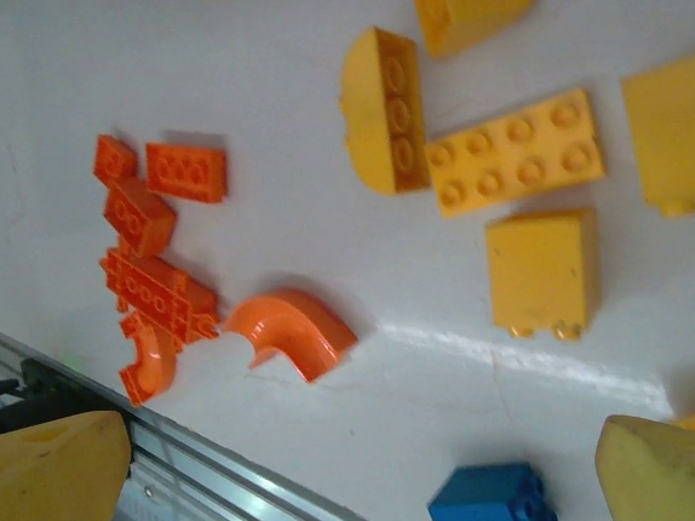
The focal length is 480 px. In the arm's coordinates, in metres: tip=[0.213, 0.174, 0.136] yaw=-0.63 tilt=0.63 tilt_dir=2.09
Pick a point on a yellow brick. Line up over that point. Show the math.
Yellow brick: pixel (536, 150)
Spot straight below the gripper: (508, 313)
Offset right in the picture ≈ 0.000 m
Offset up in the picture ≈ 0.057 m
Picture right, in the arm's axes = (cos(yaw), sin(yaw)) = (cos(-0.63), sin(-0.63)) = (0.808, -0.589)
Picture up, in the arm's axes = (-sin(yaw), cos(yaw)) = (0.589, 0.808)
Move = offset right × picture right + offset up × picture up = 0.000 × (0.808, -0.589) + 0.057 × (0.589, 0.808) = (0.034, 0.046) m
New position = tip + move = (0.213, 0.174) + (0.034, 0.046) = (0.247, 0.220) m
Length of the move = √(0.034² + 0.046²) = 0.057 m
Lined up before moving (within 0.02 m)? 0.057 ≥ 0.02, so no
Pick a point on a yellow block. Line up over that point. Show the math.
Yellow block: pixel (685, 103)
Spot straight below the gripper: (508, 313)
Offset right in the picture ≈ 0.044 m
Offset up in the picture ≈ 0.069 m
Picture right, in the arm's axes = (cos(yaw), sin(yaw)) = (cos(-0.63), sin(-0.63)) = (0.808, -0.589)
Picture up, in the arm's axes = (-sin(yaw), cos(yaw)) = (0.589, 0.808)
Move = offset right × picture right + offset up × picture up = 0.044 × (0.808, -0.589) + 0.069 × (0.589, 0.808) = (0.076, 0.030) m
New position = tip + move = (0.213, 0.174) + (0.076, 0.030) = (0.289, 0.204) m
Length of the move = √(0.076² + 0.030²) = 0.082 m
Lined up before moving (within 0.02 m)? 0.082 ≥ 0.02, so no
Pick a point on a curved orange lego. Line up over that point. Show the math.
Curved orange lego: pixel (287, 321)
Spot straight below the gripper: (508, 313)
Offset right in the picture ≈ -0.127 m
Offset up in the picture ≈ -0.034 m
Picture right, in the arm's axes = (cos(yaw), sin(yaw)) = (cos(-0.63), sin(-0.63)) = (0.808, -0.589)
Picture up, in the arm's axes = (-sin(yaw), cos(yaw)) = (0.589, 0.808)
Move = offset right × picture right + offset up × picture up = -0.127 × (0.808, -0.589) + (-0.034) × (0.589, 0.808) = (-0.123, 0.047) m
New position = tip + move = (0.213, 0.174) + (-0.123, 0.047) = (0.090, 0.221) m
Length of the move = √((-0.123)² + 0.047²) = 0.132 m
Lined up before moving (within 0.02 m)? 0.132 ≥ 0.02, so no
